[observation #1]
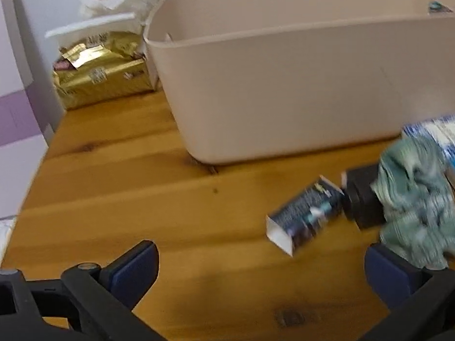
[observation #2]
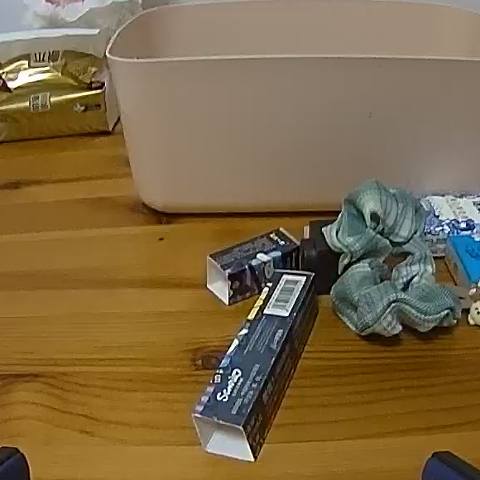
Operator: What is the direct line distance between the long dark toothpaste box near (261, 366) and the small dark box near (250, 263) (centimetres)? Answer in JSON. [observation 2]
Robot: {"result_cm": 8.4}
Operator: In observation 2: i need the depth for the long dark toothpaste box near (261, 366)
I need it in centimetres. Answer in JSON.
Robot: {"result_cm": 27.8}
